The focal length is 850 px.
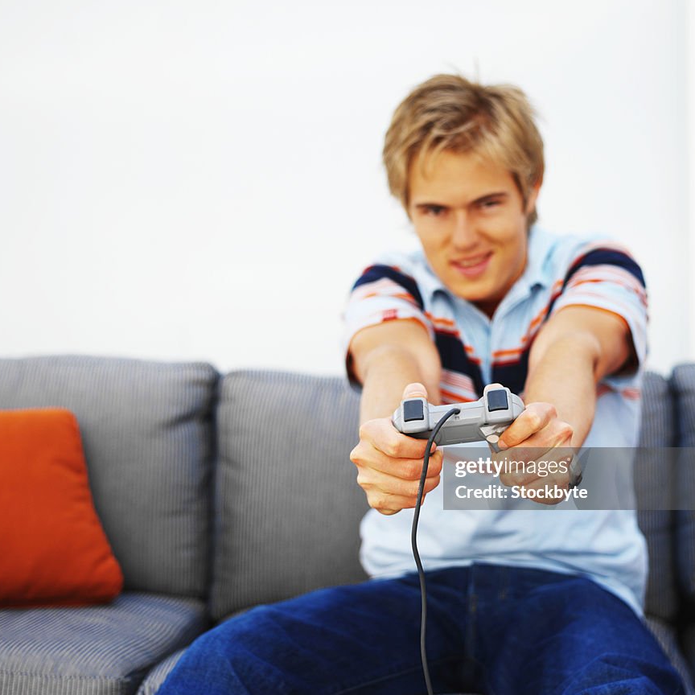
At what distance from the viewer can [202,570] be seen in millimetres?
1603

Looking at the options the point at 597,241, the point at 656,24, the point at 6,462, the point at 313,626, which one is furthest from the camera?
the point at 656,24

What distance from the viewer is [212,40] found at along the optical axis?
6.97 feet

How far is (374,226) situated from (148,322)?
0.61 meters

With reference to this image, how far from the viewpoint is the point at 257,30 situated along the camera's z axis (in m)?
2.12

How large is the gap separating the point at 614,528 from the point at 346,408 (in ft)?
1.89

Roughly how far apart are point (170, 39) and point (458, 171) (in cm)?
119

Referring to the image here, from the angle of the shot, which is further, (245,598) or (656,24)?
(656,24)

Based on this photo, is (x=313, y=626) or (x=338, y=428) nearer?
(x=313, y=626)

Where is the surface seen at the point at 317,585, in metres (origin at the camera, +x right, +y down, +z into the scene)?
(-0.05, 0.42, 1.52)

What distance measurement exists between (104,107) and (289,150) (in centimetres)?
48

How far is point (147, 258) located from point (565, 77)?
1.11 meters

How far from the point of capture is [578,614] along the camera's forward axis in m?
1.01

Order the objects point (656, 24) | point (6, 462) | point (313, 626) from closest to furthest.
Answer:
point (313, 626) → point (6, 462) → point (656, 24)

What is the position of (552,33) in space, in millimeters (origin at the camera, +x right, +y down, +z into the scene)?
(495, -759, 2042)

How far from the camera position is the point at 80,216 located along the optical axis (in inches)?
84.3

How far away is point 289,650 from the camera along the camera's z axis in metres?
0.98

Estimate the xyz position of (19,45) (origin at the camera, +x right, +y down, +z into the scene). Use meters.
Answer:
(-0.83, -0.77, 2.18)

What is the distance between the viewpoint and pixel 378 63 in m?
2.09

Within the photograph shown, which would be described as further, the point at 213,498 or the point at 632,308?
the point at 213,498

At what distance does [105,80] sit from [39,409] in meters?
0.96

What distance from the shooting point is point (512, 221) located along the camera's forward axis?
126 cm

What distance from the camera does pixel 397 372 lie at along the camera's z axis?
1058 millimetres
